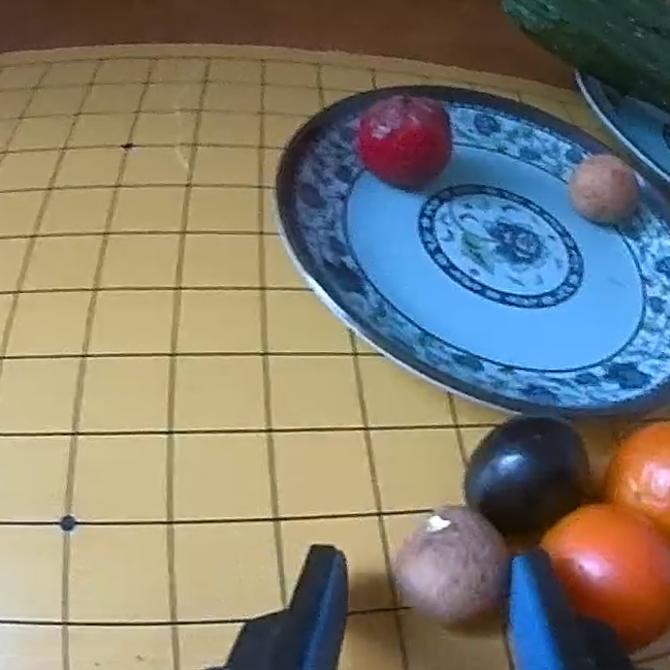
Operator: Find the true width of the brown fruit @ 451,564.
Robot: roughly 2.3 cm
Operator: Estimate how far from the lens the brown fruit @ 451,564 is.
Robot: roughly 12.0 cm
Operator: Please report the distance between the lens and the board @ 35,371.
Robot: roughly 13.6 cm
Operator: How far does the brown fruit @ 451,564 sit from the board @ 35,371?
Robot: roughly 11.0 cm
